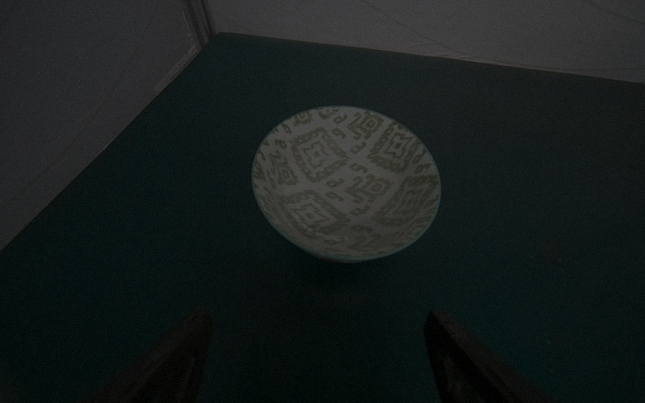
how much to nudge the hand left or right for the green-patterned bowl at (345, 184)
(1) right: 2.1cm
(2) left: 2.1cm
(1)

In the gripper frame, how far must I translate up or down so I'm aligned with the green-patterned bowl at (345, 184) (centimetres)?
Up: 1.1cm

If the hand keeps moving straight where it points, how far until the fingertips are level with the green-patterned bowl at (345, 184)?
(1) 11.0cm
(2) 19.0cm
(1)

